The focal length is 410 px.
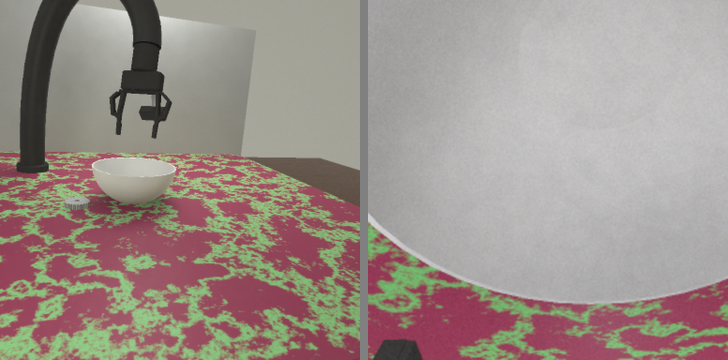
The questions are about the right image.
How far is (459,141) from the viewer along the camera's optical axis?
214mm

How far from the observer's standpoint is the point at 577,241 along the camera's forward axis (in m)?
0.24

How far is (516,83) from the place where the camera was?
0.21 meters

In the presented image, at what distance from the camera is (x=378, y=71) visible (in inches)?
6.48

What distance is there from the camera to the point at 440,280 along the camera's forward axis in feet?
1.20

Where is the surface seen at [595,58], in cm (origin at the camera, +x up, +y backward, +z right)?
(5.9, -20.3, 2.4)

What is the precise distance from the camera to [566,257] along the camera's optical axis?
233 millimetres

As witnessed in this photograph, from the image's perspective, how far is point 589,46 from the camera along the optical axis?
199 millimetres

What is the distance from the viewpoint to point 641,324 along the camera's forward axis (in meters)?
0.42

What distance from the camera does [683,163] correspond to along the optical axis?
8.86 inches
